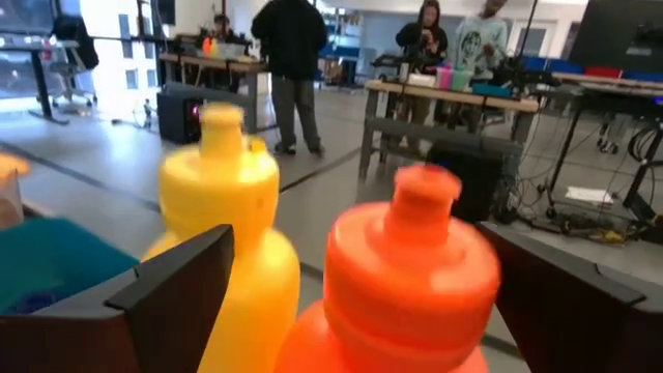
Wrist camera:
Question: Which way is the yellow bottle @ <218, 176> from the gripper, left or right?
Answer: Left.

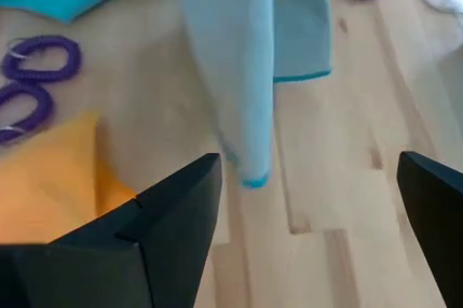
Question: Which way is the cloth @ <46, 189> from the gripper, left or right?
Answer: Left.

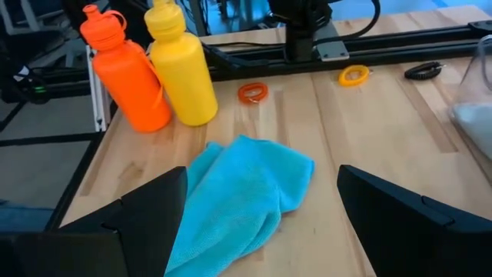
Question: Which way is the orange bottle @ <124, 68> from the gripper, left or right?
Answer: Left.

